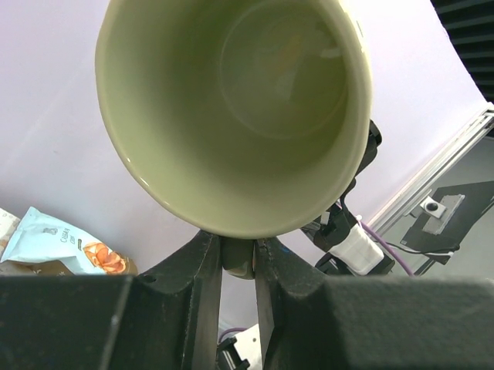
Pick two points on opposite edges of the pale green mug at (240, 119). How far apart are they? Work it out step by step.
Physical size ≈ 8.3 cm
Edge pixels: (103, 119), (369, 119)
Apparent size = 369 - 103 = 266 px
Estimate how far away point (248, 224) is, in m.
0.11
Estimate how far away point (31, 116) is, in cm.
61.0
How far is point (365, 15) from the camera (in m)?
0.65
